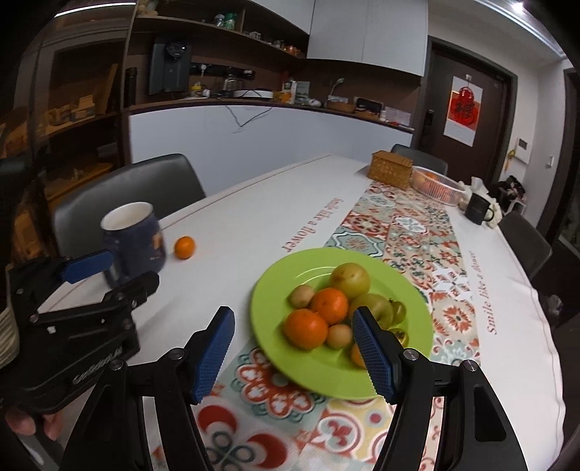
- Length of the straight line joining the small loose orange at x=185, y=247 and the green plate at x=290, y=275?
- 16 cm
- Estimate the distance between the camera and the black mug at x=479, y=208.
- 59 cm
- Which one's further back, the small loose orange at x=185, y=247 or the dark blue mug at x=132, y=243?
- The small loose orange
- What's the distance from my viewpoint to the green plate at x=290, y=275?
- 28 cm
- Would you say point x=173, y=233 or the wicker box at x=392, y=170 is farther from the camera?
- The wicker box at x=392, y=170
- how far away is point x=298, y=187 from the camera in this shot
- 59 cm
